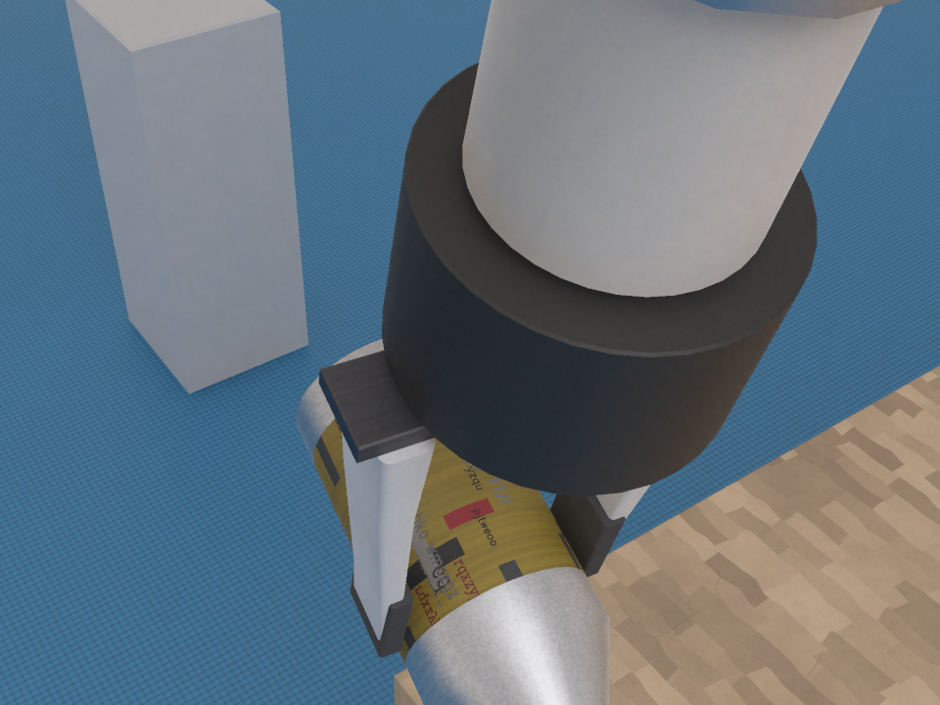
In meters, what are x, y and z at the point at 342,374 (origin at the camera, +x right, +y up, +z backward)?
(-0.026, -0.004, -0.254)

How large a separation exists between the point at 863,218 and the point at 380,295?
0.924 meters

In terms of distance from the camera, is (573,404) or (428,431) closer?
(573,404)

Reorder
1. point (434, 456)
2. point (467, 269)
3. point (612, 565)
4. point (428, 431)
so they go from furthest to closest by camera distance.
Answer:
point (612, 565)
point (434, 456)
point (428, 431)
point (467, 269)

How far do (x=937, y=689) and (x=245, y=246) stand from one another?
1.392 meters

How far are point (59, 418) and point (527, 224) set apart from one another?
1809mm

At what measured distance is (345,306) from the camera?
2120 mm

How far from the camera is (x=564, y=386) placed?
0.709 ft

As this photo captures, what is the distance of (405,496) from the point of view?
268mm

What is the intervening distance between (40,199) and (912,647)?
2053mm

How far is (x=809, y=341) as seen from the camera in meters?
2.070

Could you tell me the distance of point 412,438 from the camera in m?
0.251

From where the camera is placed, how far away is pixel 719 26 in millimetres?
164

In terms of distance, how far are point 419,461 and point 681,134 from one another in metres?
0.101

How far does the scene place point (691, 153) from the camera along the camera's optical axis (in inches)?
7.20

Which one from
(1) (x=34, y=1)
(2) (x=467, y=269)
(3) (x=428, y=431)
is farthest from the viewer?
(1) (x=34, y=1)

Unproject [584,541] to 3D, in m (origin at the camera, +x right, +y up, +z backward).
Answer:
(0.033, -0.054, -0.359)

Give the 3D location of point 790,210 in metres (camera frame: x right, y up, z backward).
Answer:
(0.059, 0.026, -0.232)

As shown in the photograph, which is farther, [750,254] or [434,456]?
[434,456]

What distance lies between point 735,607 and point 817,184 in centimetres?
192.5

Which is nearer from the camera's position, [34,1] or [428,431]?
[428,431]

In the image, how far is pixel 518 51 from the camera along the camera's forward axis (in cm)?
18.7

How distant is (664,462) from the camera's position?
243 mm
